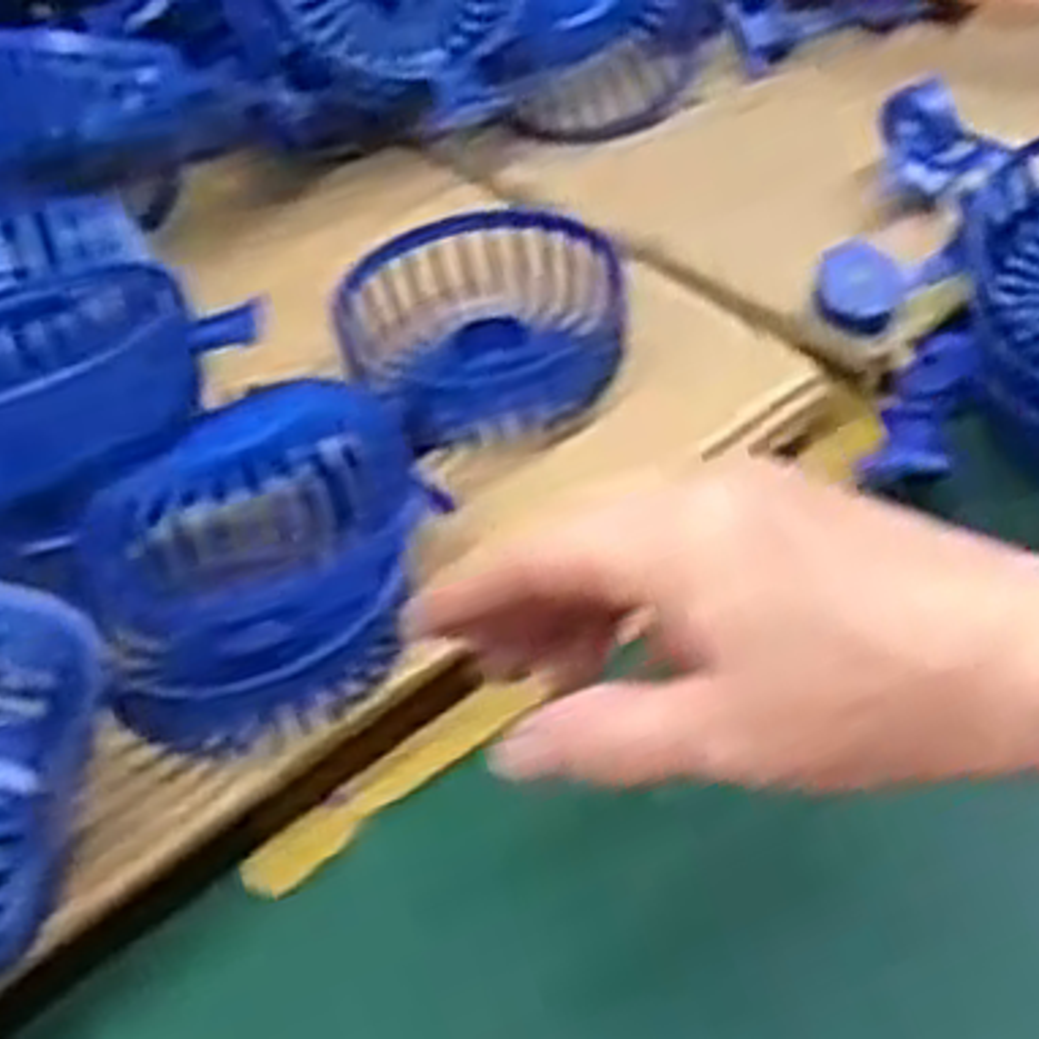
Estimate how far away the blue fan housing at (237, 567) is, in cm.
47.1
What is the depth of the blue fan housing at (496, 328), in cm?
55.1
